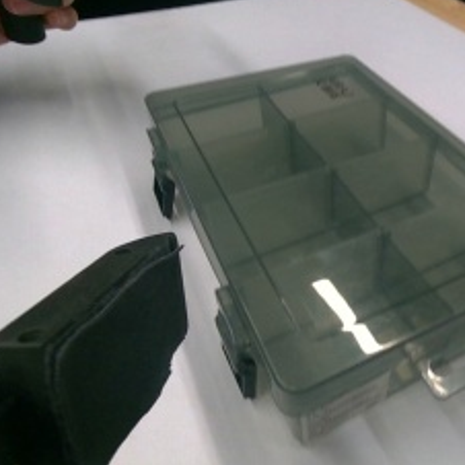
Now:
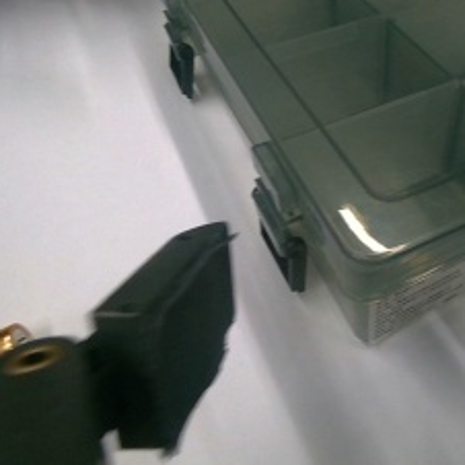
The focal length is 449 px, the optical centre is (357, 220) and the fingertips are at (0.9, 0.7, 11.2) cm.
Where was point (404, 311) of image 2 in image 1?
[331, 418]
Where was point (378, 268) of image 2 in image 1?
[303, 394]
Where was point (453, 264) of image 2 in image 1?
[368, 383]
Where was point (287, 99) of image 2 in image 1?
[243, 248]
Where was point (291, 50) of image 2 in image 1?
[251, 197]
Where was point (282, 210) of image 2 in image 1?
[236, 339]
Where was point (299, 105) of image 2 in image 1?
[252, 253]
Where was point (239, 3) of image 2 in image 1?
[212, 152]
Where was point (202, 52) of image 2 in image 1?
[181, 191]
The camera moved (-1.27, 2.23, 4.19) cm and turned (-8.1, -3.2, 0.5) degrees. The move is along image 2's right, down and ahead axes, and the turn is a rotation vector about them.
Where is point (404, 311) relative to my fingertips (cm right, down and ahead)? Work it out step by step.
Same point in image 1: (331, 418)
Lens distortion: small
Corrected for the turn = (331, 418) rotated by (8.1, 3.2, -0.5) degrees = (358, 346)
Disparity in x = 358 − 404 = -46 px
Pixels from centre = 358 − 357 = 1 px
Depth = (focal length × move right − pixels from centre × move ahead) ÷ disparity = (449 × (-1.27) − 1 × 4.19) ÷ (-46) = (-570.23 − 4.19) ÷ (-46) = -574.42 ÷ (-46) = 12.5 cm
Right of the camera = (x − centre x) × depth ÷ focal length = (404 − 357) × 12.5 ÷ 449 = 1.3 cm
Down from the camera = (y − centre y) × depth ÷ focal length = (311 − 220) × 12.5 ÷ 449 = 2.5 cm
From the fingertips = (right, down, depth) − fingertips = (1.3, 2.5, 12.5) − (0.9, 0.7, 11.2) = (0.4, 1.8, 1.3) cm
Between the fingers? no
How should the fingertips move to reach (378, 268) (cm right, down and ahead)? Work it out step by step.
Same point in image 1: (303, 394)
Lens distortion: small
Corrected for the turn = (303, 394) rotated by (8.1, 3.2, -0.5) degrees = (331, 324)
Disparity in y = 324 − 268 = 56 px
Pixels from centre = 324 − 220 = 104 px
Depth = (focal length × move down − pixels from centre × move ahead) ÷ disparity = (449 × 2.23 − 104 × 4.19) ÷ 56 = (1001.27 − 435.76) ÷ 56 = 565.51 ÷ 56 = 10.1 cm
Right of the camera = (x − centre x) × depth ÷ focal length = (378 − 357) × 10.1 ÷ 449 = 0.5 cm
Down from the camera = (y − centre y) × depth ÷ focal length = (268 − 220) × 10.1 ÷ 449 = 1.1 cm
From the fingertips = (right, down, depth) − fingertips = (0.5, 1.1, 10.1) − (0.9, 0.7, 11.2) = (-0.4, 0.4, -1.1) cm
Between the fingers? yes
